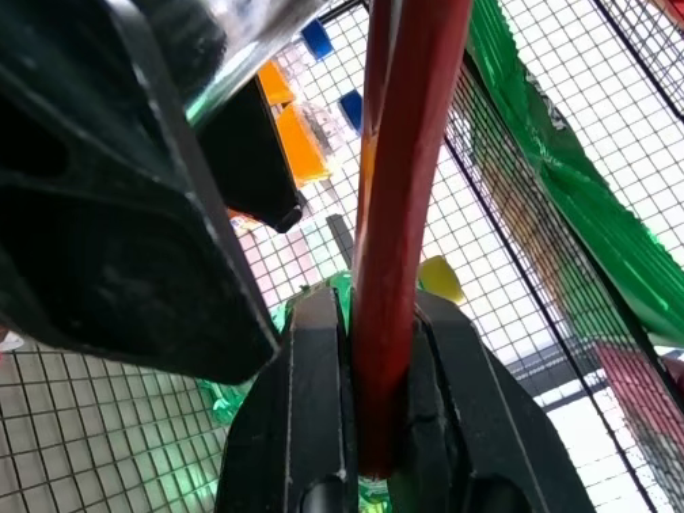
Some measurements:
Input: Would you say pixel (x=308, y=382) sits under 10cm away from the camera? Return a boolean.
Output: true
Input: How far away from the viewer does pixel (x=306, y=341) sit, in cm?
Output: 7.3cm
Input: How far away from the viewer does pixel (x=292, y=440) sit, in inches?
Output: 2.4in
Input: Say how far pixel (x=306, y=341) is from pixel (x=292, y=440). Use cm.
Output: 1.6cm
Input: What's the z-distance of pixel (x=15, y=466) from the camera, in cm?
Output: 17.2cm
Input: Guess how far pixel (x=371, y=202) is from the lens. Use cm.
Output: 6.5cm
